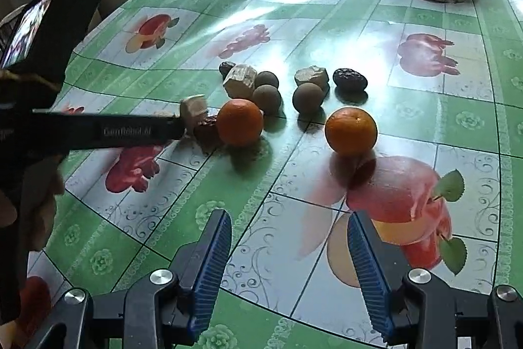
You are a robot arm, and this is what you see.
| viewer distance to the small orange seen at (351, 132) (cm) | 18.4 |
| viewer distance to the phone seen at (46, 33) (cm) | 11.2 |
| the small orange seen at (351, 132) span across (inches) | 1.4 |
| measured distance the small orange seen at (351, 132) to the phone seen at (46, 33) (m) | 0.184 |
